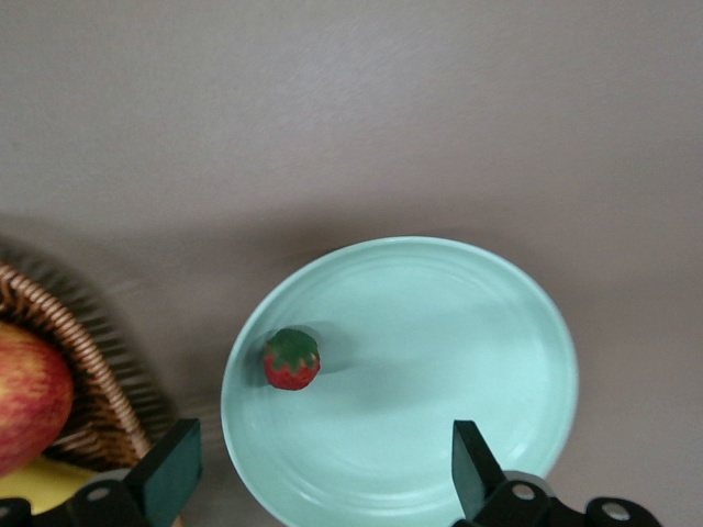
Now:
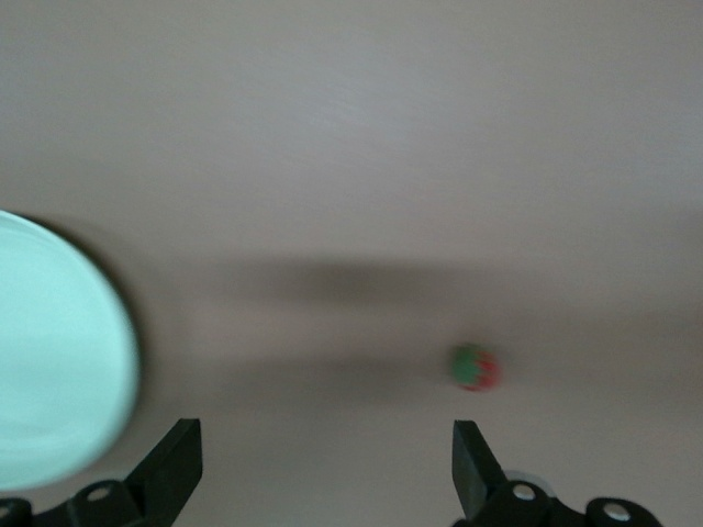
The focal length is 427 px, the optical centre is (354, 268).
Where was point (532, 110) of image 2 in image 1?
out of view
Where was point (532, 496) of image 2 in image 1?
on the gripper
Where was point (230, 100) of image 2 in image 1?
[645, 39]
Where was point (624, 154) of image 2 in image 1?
out of view
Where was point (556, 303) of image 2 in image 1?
out of view
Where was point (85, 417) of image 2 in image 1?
[506, 451]
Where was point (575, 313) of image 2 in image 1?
out of view
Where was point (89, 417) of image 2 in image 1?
[514, 450]
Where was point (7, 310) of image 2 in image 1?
[398, 355]
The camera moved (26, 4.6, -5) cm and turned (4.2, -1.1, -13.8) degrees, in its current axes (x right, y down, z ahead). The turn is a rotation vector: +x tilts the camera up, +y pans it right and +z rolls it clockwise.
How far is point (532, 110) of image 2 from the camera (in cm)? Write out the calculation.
In image 1: out of view, so can't triangulate
Depth by eye ≈ 27.7 cm
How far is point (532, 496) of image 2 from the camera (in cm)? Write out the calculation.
In image 1: it moves with the camera, so can't triangulate
Depth by eye ≈ 10.1 cm
